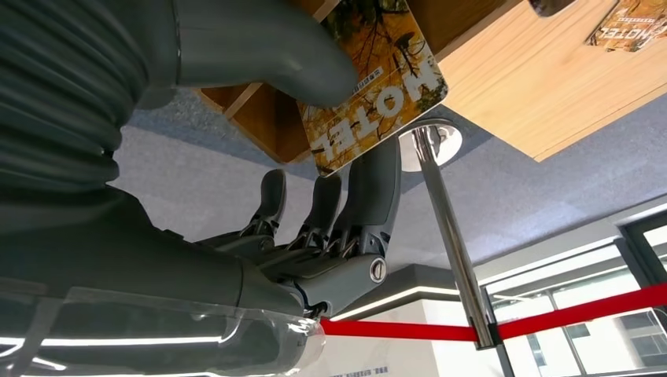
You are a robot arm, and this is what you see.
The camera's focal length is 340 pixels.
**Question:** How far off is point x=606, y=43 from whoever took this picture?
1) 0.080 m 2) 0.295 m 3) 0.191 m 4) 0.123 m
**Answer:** 2

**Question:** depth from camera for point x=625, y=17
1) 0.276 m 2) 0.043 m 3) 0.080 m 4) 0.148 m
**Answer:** 1

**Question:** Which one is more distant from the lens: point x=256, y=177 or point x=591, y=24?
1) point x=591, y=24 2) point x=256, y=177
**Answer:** 2

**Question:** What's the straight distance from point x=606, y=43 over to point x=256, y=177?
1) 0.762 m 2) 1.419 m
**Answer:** 2

